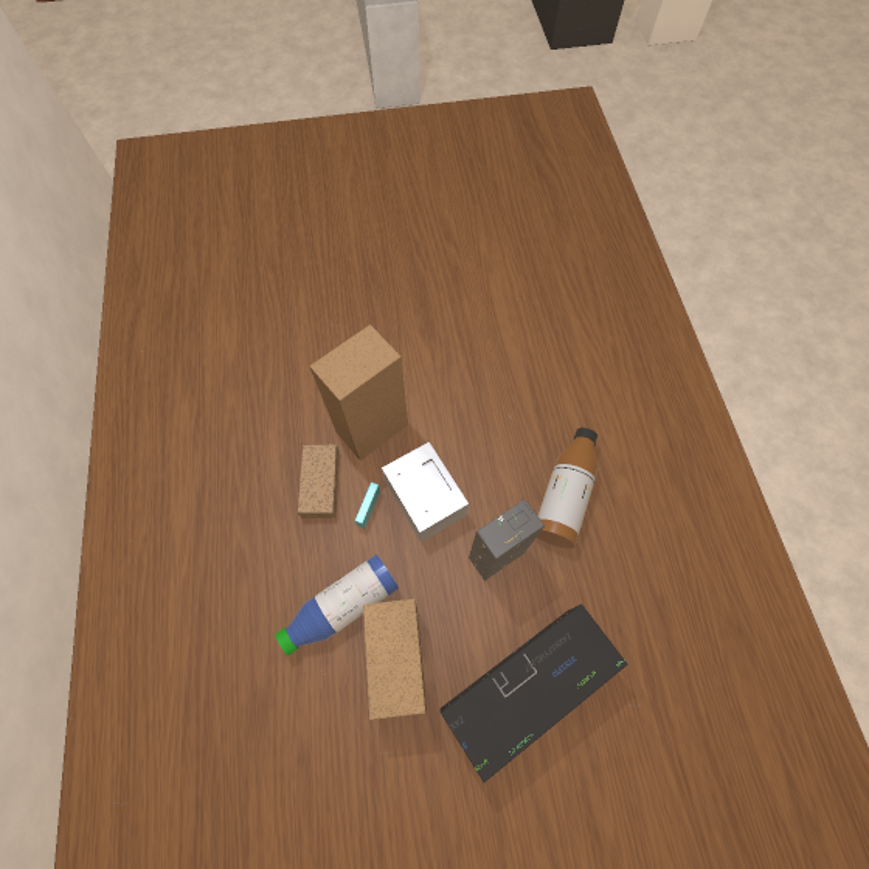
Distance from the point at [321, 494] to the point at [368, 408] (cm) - 14 centimeters
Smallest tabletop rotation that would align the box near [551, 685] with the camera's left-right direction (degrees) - 35 degrees
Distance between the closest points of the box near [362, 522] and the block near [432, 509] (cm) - 1 centimeter
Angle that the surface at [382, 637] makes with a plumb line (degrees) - 90 degrees
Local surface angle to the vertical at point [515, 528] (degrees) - 90 degrees
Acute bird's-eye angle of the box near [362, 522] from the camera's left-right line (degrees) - 70 degrees
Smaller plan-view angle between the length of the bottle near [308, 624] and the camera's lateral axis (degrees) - 35 degrees
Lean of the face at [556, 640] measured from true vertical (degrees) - 90 degrees
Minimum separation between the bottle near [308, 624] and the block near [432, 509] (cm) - 6 centimeters
